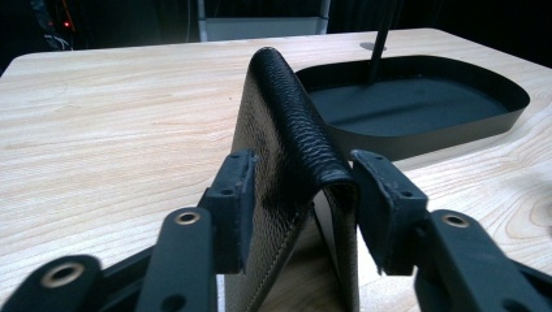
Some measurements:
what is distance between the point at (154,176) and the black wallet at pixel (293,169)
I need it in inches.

The distance is about 7 in.

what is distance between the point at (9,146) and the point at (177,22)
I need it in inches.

The distance is about 67 in.

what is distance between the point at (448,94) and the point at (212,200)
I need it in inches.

The distance is about 16 in.

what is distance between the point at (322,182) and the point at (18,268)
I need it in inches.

The distance is about 7 in.

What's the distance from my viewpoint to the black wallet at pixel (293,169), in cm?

About 9 cm from the camera.

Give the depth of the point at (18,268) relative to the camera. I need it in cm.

I'd estimate 16 cm.

